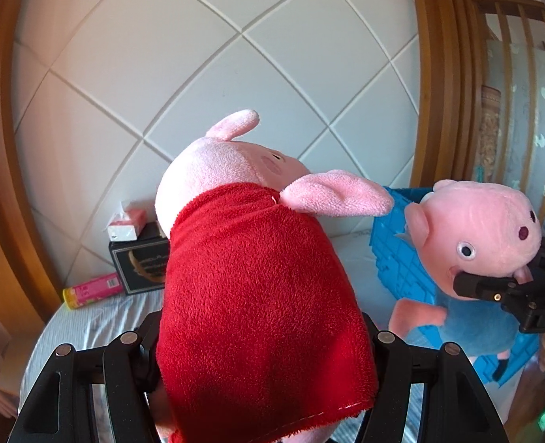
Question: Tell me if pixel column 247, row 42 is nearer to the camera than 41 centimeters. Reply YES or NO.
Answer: NO

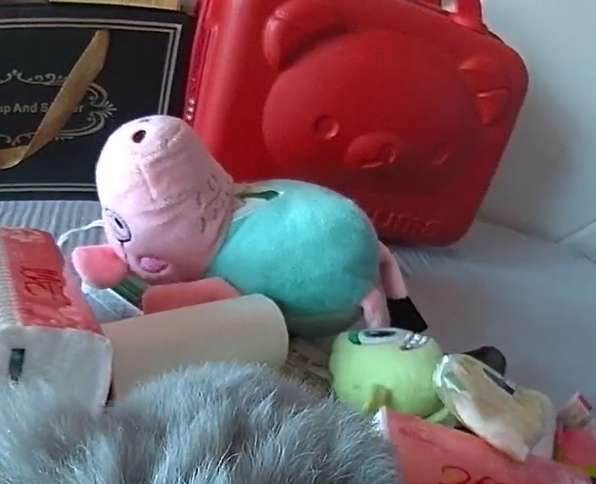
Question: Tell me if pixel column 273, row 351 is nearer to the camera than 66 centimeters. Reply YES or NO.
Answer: YES

